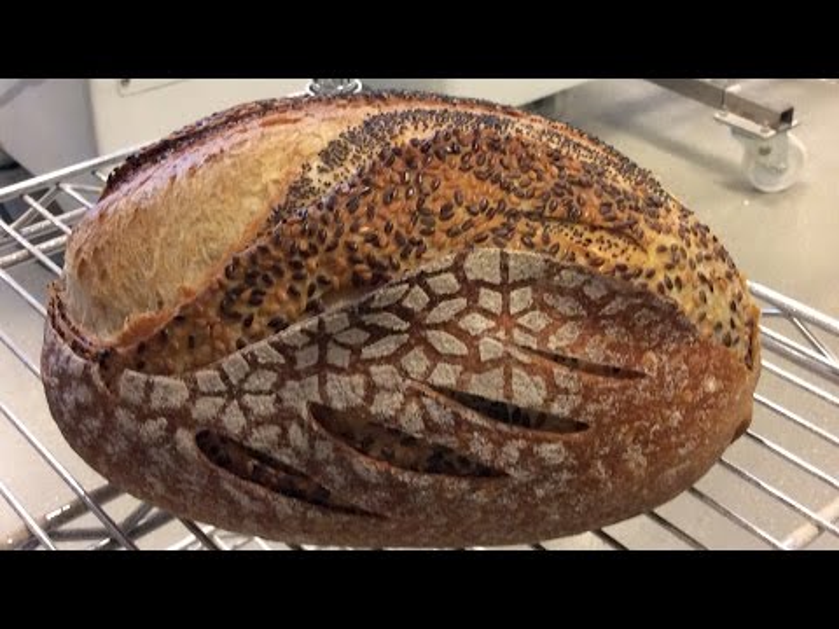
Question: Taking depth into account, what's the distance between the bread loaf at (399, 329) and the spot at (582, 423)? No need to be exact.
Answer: 8 cm

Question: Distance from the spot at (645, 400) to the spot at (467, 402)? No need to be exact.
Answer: 7 cm

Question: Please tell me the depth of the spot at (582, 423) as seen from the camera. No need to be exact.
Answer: 65 cm

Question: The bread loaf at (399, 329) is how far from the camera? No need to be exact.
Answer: 64 cm

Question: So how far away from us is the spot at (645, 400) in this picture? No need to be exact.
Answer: 66 cm

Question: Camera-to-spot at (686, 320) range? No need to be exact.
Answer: 66 cm

